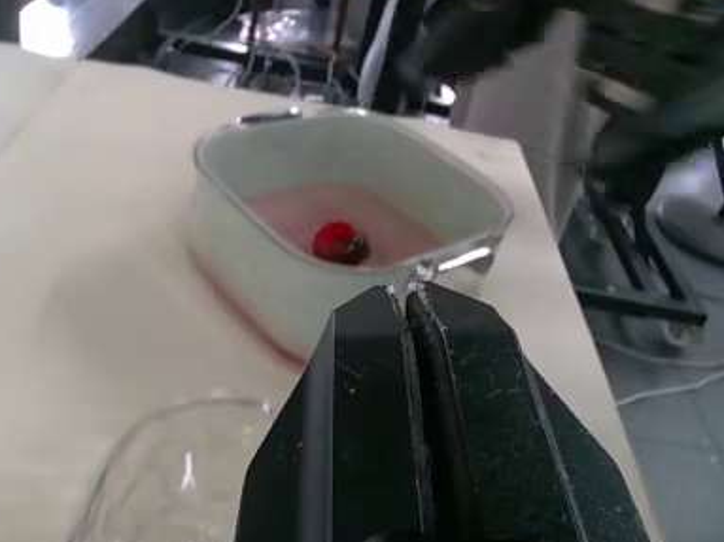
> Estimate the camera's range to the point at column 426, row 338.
7.8 cm
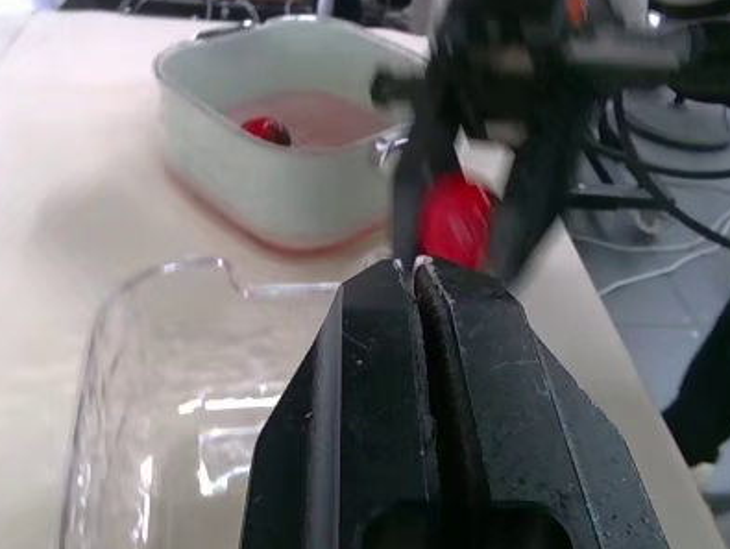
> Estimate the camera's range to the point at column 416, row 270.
8.5 cm
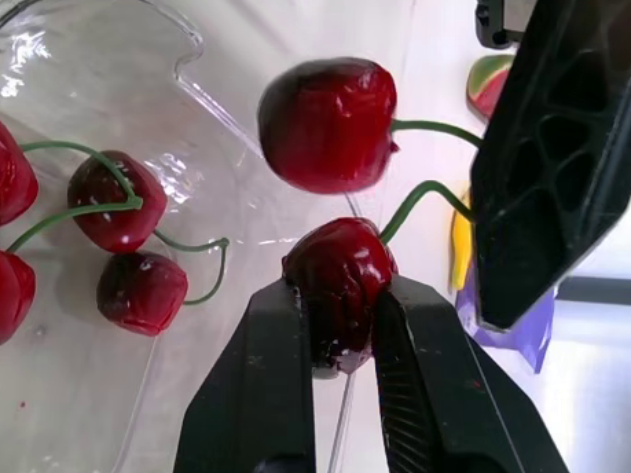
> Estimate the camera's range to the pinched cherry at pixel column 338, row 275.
9.3 cm
